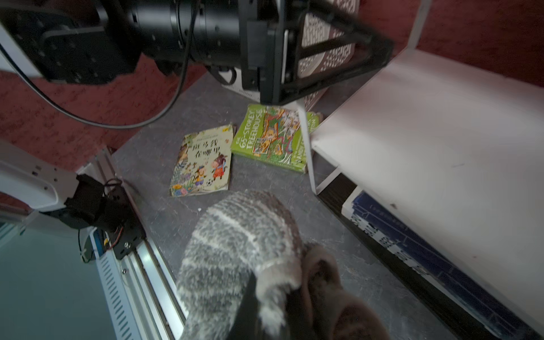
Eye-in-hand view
For this image, determine the depth of the picture book near (203, 161). I need it in centimeters. Roughly is fine. Leave out the unit. -> 50
If I'm looking through this camera, how far away is the surface at (215, 221) in centimeters? Roughly is fine. Leave out the unit. -> 9
Estimate the camera's range to the green book near (271, 138). I need it in centimeters. Roughly is fine. Leave out the unit. -> 45
Okay, the bookshelf near (426, 133) versus the surface at (321, 191): which one's closer to the camera? -> bookshelf near (426, 133)
How far is the surface at (179, 200) from where the picture was taken in centimeters? Roughly is fine. Leave out the unit. -> 47
